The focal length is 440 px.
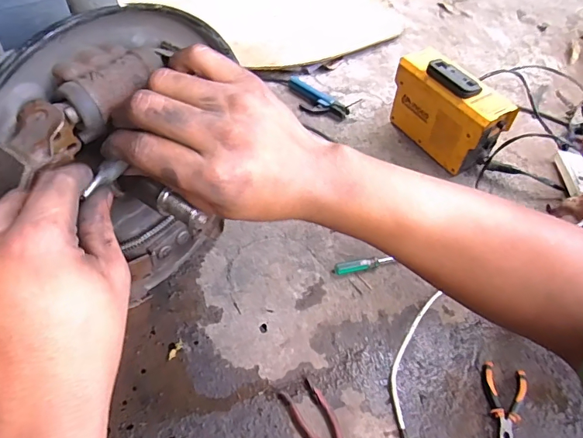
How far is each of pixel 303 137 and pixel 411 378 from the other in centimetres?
59.3

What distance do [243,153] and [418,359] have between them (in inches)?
25.12

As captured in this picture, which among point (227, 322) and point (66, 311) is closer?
point (66, 311)

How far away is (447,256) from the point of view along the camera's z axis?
0.910 ft

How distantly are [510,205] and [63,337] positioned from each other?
26.5 centimetres

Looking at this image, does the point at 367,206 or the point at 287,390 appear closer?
the point at 367,206

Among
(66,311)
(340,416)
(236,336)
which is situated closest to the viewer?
(66,311)

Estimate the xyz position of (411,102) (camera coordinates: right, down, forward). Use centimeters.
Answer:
(29.4, -28.4, 105.0)

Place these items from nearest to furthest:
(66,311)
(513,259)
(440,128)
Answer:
(66,311)
(513,259)
(440,128)

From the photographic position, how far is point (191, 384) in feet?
2.390

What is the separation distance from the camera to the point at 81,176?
0.749 ft

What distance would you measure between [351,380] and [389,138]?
0.641 m

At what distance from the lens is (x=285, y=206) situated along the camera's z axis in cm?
27.7

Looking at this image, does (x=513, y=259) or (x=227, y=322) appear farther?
(x=227, y=322)

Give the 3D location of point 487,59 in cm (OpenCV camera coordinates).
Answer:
(63.0, -51.0, 137.2)

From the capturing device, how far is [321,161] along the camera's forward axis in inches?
11.15

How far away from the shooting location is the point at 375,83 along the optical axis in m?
1.267

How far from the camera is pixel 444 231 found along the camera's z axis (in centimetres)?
27.6

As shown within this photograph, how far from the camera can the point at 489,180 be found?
3.364ft

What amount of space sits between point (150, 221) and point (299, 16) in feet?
4.211

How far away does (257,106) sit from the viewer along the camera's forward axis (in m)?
0.248

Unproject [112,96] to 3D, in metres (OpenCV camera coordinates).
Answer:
(-0.100, -0.068, 0.249)

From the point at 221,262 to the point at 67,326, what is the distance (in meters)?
0.688
